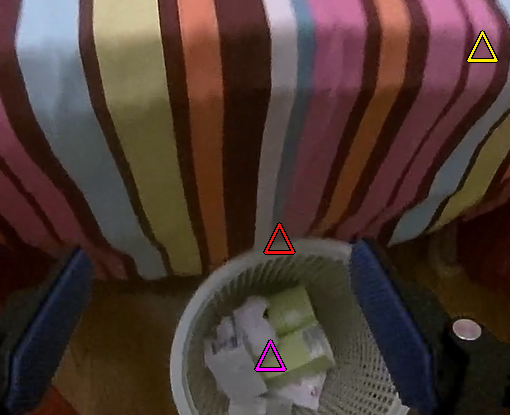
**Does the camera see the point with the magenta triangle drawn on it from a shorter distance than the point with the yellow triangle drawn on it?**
no

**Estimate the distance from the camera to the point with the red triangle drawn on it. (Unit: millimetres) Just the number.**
355

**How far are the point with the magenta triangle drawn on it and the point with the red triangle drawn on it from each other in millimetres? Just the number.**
215

